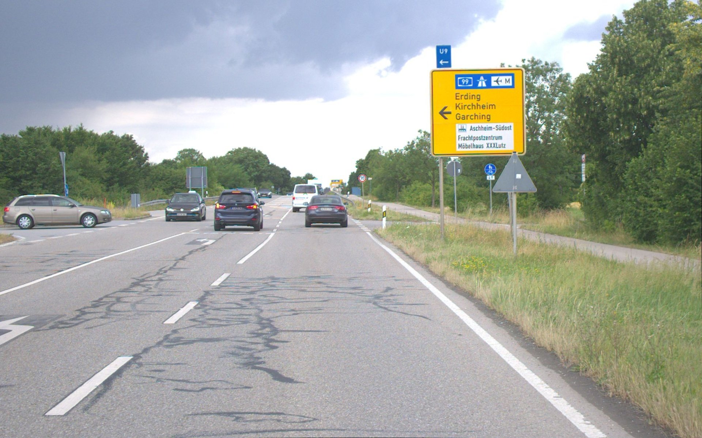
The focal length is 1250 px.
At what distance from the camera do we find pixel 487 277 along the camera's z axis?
18.4 metres

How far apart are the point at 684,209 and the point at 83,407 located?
26.6 meters

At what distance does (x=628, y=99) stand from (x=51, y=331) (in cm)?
3092

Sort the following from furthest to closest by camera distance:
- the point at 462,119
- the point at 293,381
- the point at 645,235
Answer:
the point at 645,235 → the point at 462,119 → the point at 293,381

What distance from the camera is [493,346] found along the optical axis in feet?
40.1

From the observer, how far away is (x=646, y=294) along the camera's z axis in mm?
14512

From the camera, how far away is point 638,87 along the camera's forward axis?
41191 millimetres

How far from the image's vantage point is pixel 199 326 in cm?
1405

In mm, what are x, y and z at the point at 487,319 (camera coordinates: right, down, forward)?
(1626, 1232, 14719)

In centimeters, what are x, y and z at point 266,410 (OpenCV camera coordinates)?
(-56, 134, 861)

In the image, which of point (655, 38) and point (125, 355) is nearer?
point (125, 355)

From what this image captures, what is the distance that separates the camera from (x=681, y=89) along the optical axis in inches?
1461

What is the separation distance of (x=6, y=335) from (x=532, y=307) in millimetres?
5743

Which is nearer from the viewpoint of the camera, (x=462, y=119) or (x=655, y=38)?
(x=462, y=119)

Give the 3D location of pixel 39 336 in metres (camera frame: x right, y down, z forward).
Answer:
(-3.21, 1.26, 13.02)

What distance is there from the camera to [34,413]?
8.60m

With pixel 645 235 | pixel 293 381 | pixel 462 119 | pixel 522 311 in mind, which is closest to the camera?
pixel 293 381

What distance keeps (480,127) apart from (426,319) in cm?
2014

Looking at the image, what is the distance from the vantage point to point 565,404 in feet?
29.4

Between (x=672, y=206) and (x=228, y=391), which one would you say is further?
(x=672, y=206)

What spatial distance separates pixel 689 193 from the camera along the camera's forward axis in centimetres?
3290

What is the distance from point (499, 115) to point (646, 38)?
1051 cm

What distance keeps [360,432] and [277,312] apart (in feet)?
25.8
